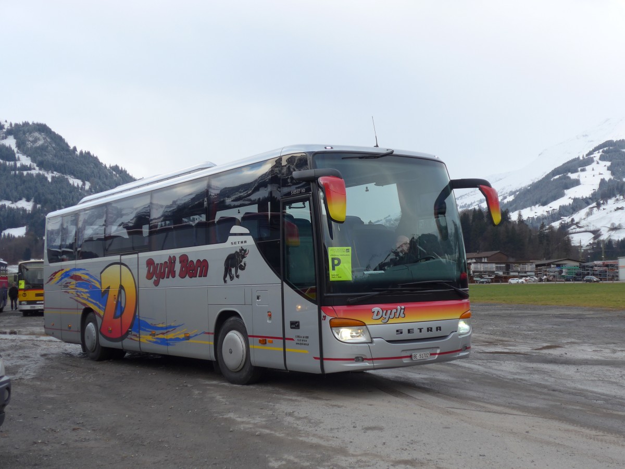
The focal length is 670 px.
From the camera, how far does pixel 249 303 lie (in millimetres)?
9742

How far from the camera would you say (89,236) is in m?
14.7

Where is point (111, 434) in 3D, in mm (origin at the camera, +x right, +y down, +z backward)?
(-2108, 2097, -7016)

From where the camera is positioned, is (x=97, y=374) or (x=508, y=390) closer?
(x=508, y=390)

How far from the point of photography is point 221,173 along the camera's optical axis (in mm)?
10656

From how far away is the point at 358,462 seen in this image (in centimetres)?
555

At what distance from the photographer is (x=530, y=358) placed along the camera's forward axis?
13.2 meters

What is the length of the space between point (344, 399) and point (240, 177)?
373 centimetres

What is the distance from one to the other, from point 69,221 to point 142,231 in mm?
3878

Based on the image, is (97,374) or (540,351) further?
(540,351)

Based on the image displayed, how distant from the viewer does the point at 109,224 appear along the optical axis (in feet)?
45.7

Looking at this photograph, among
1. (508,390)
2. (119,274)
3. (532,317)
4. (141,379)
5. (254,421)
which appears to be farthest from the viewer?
(532,317)

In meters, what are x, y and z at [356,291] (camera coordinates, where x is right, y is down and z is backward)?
(0.55, 0.72, -8.38)

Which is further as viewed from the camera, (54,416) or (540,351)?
(540,351)

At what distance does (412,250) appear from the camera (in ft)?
29.1

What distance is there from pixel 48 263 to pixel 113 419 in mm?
10073

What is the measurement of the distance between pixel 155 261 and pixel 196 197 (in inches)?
70.1

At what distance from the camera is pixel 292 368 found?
891 centimetres

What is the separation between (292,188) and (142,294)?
16.5ft

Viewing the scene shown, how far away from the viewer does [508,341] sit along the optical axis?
17.2 metres

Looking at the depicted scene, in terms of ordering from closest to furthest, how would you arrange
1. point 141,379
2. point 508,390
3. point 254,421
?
point 254,421
point 508,390
point 141,379

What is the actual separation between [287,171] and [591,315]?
22.3 m

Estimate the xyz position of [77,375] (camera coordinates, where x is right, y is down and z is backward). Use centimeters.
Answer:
(-418, 252, -1189)
